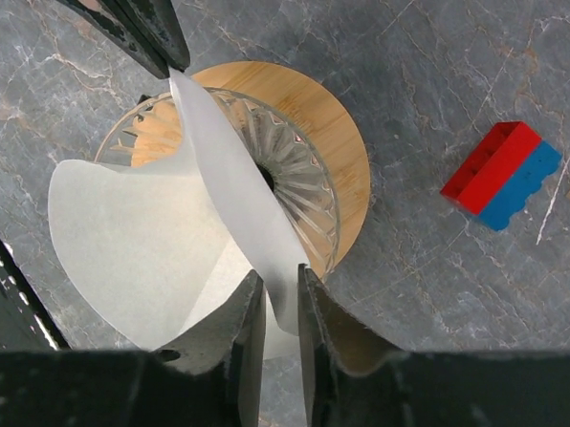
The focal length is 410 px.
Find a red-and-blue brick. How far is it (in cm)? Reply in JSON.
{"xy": [515, 160], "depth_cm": 26.8}
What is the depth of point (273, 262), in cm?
13.7
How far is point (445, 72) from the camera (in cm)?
28.5
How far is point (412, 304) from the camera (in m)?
0.324
